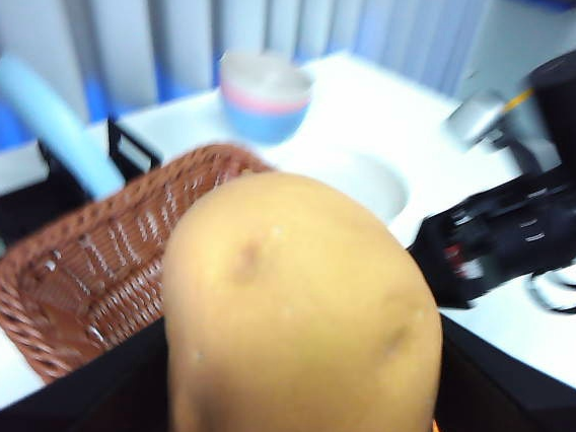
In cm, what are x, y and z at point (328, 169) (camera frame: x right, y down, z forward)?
(6.2, -7.2, 71.5)

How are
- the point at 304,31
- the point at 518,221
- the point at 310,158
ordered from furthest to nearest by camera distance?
the point at 304,31, the point at 310,158, the point at 518,221

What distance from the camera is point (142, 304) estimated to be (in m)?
0.410

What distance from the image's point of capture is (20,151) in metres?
0.655

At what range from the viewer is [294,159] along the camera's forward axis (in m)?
0.715

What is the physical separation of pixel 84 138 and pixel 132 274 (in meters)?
0.157

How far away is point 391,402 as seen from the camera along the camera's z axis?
80 mm

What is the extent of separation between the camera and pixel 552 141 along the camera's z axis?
0.889 ft

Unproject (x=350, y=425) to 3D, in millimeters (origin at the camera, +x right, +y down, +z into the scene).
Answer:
(10, 35, 77)

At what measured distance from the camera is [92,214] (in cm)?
35.9

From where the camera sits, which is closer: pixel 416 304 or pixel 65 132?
pixel 416 304

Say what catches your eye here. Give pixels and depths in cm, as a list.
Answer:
- potato [299,327]: 7.6 cm

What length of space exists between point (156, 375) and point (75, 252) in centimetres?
28.3

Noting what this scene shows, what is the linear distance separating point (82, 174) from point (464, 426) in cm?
48.4

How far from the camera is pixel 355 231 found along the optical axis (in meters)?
0.089

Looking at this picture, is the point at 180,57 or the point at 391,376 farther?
the point at 180,57

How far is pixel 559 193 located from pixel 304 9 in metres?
0.848

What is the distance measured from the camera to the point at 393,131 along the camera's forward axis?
84.0 centimetres
